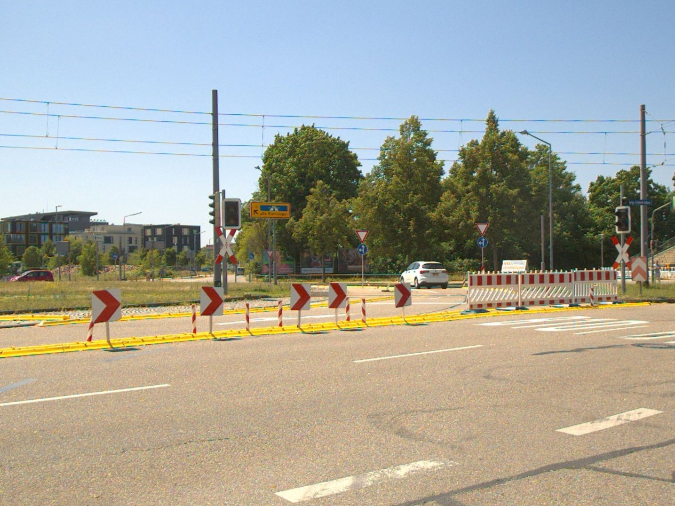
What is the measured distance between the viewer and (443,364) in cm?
1048

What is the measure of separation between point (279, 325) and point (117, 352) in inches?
174

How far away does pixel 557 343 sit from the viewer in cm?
1288

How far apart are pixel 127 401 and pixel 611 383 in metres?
5.47

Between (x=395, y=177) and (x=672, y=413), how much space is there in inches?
2131

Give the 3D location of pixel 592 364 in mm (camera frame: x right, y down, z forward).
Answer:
(3553, 1479, 10426)

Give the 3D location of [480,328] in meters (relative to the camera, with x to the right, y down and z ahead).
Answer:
(2.97, 1.50, 15.71)

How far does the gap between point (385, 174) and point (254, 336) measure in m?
49.0

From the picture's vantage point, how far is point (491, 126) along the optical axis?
5744 cm

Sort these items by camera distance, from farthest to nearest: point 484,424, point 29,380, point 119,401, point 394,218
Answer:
point 394,218
point 29,380
point 119,401
point 484,424

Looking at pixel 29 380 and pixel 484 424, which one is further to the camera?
pixel 29 380

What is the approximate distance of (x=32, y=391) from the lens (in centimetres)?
868

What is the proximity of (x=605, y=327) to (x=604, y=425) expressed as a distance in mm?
9897

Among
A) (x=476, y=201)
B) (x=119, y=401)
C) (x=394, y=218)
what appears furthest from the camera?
(x=394, y=218)

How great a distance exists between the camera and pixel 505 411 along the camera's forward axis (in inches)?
291

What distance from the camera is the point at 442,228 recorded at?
195 ft

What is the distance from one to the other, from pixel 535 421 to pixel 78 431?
161 inches

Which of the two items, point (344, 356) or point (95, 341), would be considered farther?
point (95, 341)

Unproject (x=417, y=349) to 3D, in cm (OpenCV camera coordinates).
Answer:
(130, 147, 1218)

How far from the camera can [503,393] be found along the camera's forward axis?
8.32 meters

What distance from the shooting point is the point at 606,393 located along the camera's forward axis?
8.24m

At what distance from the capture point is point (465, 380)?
363 inches

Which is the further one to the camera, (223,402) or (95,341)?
(95,341)
